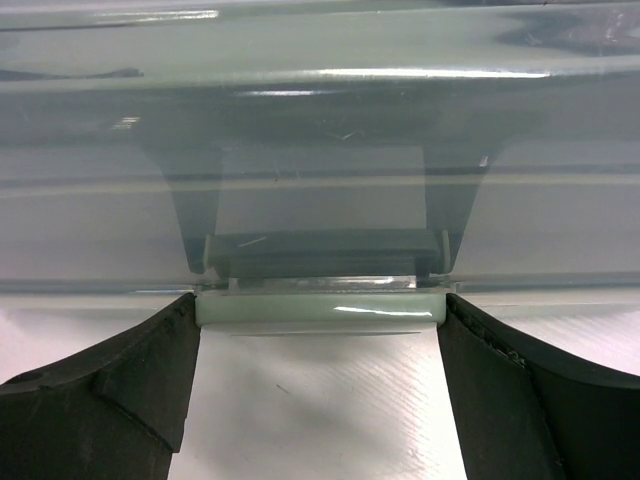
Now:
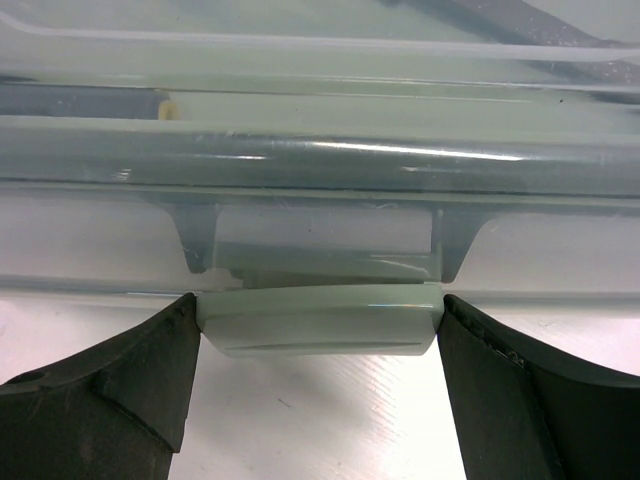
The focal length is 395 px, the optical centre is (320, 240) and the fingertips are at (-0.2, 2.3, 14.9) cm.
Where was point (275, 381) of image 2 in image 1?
[274, 368]
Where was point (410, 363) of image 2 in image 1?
[414, 348]
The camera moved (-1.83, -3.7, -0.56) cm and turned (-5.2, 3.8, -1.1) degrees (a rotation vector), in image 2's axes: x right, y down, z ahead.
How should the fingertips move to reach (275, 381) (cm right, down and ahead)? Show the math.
Match in image 1: (274, 368)
Lens distortion: small
Corrected for the turn = (274, 368) rotated by (5.2, -3.8, 1.1) degrees = (247, 329)
Disparity in y = 329 - 381 = -52 px
Pixels from centre = 329 - 240 = 89 px
Depth = (focal length · move down - pixels from centre · move ahead) / disparity = (395 · (-3.7) - 89 · (-0.56)) / (-52) = (-1461.5 - (-49.84)) / (-52) = -1411.66 / (-52) = 27.1 cm
Right of the camera = (x - centre x) · depth / focal length = (275 - 320) · 27.1 / 395 = -3.1 cm
Down from the camera = (y - centre y) · depth / focal length = (381 - 240) · 27.1 / 395 = 9.7 cm
From the fingertips = (right, down, depth) - fingertips = (-3.1, 9.7, 27.1) - (-0.2, 2.3, 14.9) = (-2.9, 7.4, 12.2) cm
Between the fingers? no
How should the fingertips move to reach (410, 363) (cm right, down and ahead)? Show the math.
Match in image 1: (414, 348)
Lens distortion: small
Corrected for the turn = (414, 348) rotated by (5.2, -3.8, 1.1) degrees = (383, 311)
Disparity in y = 311 - 363 = -52 px
Pixels from centre = 311 - 240 = 71 px
Depth = (focal length · move down - pixels from centre · move ahead) / disparity = (395 · (-3.7) - 71 · (-0.56)) / (-52) = (-1461.5 - (-39.76)) / (-52) = -1421.74 / (-52) = 27.3 cm
Right of the camera = (x - centre x) · depth / focal length = (410 - 320) · 27.3 / 395 = 6.2 cm
Down from the camera = (y - centre y) · depth / focal length = (363 - 240) · 27.3 / 395 = 8.5 cm
From the fingertips = (right, down, depth) - fingertips = (6.2, 8.5, 27.3) - (-0.2, 2.3, 14.9) = (6.4, 6.2, 12.4) cm
Between the fingers? no
